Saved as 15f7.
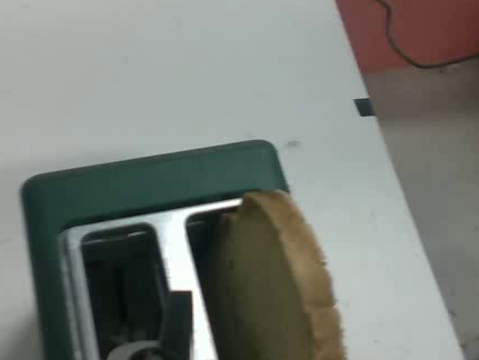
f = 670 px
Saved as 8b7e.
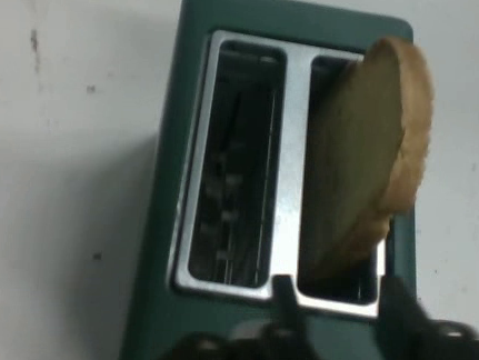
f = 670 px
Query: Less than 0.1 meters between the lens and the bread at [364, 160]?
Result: No
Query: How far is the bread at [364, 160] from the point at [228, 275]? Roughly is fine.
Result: 0.11 meters
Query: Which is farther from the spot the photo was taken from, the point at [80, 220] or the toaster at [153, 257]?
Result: The point at [80, 220]
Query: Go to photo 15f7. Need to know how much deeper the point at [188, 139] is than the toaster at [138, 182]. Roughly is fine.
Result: 0.21 meters
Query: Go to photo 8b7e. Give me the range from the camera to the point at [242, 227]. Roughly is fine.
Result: 0.39 meters
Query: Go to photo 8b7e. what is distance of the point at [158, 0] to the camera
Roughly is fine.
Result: 0.56 meters
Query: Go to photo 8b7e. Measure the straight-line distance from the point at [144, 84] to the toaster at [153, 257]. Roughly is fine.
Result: 0.26 meters
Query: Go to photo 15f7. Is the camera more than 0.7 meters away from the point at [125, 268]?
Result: No
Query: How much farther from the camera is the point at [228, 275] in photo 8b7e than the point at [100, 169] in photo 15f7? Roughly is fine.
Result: 0.05 meters
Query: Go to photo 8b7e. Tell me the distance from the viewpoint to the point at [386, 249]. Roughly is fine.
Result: 0.31 meters
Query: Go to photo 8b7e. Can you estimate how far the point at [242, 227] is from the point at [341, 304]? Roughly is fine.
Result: 0.11 meters
